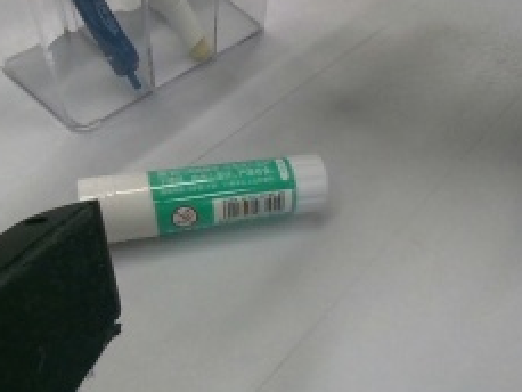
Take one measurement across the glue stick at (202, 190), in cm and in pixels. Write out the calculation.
True size ≈ 2.3 cm
Endpoints: (200, 167), (207, 226)
Size in pixels = √((207 - 200)² + (226 - 167)²) = 59 px
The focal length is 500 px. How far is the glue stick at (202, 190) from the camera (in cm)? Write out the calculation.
Distance = focal length × true size / size in pixels = 500 × 2.3 / 59 = 19.5 cm
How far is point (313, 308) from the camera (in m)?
0.203
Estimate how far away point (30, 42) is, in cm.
22.7
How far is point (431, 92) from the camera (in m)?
0.287
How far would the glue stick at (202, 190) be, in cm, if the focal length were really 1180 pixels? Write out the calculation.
Distance = focal length × true size / size in pixels = 1180 × 2.3 / 59 = 46.0 cm
